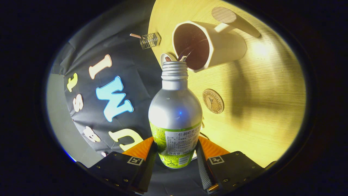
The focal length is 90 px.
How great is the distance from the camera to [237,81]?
0.174 m

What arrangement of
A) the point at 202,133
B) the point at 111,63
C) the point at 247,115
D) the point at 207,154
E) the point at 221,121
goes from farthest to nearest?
the point at 111,63 → the point at 202,133 → the point at 221,121 → the point at 247,115 → the point at 207,154

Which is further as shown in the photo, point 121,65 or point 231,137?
point 121,65

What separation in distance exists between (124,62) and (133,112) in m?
0.504

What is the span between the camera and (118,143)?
63.2 cm

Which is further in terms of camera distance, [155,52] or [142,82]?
[142,82]

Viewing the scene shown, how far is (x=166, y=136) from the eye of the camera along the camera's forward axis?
8.6 cm

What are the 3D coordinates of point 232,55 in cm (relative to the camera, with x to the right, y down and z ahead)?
(8.1, -7.7, 9.5)

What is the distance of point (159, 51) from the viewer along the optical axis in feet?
1.567

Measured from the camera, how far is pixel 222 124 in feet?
0.981

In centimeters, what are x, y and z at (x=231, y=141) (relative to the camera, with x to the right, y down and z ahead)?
(22.2, 18.5, 27.3)

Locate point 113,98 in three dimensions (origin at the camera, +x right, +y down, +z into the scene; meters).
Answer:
(-0.533, -0.030, 0.607)

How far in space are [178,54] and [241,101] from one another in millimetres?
197

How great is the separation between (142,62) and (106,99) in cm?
48.2

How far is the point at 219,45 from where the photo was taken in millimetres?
71

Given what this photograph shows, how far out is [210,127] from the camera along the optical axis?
39.3 cm

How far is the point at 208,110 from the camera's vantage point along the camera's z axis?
342 millimetres

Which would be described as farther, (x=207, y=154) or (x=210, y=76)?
(x=210, y=76)

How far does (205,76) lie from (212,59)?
0.192m

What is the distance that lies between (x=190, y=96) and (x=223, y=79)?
0.175m

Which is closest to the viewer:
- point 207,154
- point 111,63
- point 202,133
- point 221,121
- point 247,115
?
point 207,154

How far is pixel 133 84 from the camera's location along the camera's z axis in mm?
643

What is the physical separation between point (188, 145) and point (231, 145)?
0.329 metres
